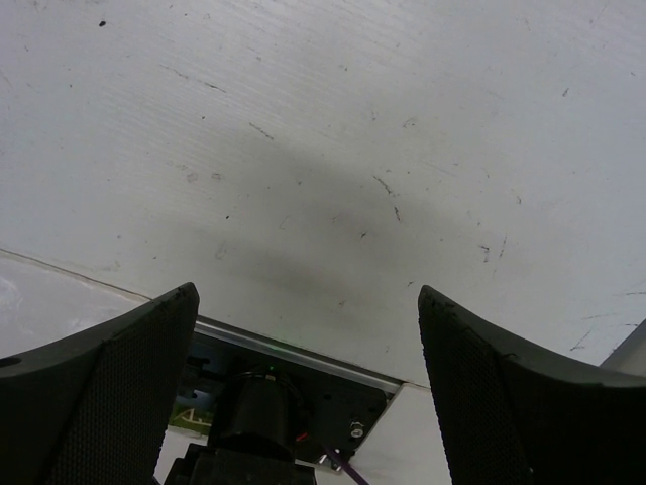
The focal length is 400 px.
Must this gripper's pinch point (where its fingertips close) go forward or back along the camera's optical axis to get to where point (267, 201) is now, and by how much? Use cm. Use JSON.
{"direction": "forward", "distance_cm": 10.1}

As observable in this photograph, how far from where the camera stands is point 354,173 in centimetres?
24.3

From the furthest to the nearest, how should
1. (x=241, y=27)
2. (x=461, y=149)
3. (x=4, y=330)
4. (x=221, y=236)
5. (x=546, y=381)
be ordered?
1. (x=4, y=330)
2. (x=221, y=236)
3. (x=461, y=149)
4. (x=241, y=27)
5. (x=546, y=381)

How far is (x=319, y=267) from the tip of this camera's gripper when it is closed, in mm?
124

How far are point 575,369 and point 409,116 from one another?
0.600 ft

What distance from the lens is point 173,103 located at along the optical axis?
0.733 ft

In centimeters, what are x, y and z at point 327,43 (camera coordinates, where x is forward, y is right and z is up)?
(21.0, 0.2, 10.9)

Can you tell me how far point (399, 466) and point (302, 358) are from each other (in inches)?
6.40

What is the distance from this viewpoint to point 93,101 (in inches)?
8.75

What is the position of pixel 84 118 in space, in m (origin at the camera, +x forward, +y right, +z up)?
(0.227, -0.138, 0.075)

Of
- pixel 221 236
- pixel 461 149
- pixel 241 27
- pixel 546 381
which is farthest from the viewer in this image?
pixel 221 236

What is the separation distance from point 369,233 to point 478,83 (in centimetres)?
10.9

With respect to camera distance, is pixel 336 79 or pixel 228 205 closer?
pixel 336 79

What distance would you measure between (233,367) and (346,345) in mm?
90

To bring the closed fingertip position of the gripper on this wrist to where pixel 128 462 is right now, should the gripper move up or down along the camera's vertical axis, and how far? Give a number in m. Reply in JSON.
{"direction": "down", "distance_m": 0.037}

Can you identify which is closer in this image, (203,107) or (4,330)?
(203,107)

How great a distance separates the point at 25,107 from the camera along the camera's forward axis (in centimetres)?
22.3

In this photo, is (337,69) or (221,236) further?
(221,236)

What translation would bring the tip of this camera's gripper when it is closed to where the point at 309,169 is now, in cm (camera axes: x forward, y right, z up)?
(9.2, -0.2, 6.5)

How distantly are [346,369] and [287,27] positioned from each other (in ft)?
0.796

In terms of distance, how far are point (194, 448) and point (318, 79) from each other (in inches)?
8.91

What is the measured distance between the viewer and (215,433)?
262mm

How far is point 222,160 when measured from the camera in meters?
0.239

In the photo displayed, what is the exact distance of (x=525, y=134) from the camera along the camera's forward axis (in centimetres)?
23.2

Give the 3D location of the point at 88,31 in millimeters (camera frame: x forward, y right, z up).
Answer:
(206, -124, 114)

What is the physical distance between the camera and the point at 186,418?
1.118 feet

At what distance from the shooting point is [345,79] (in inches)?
8.59
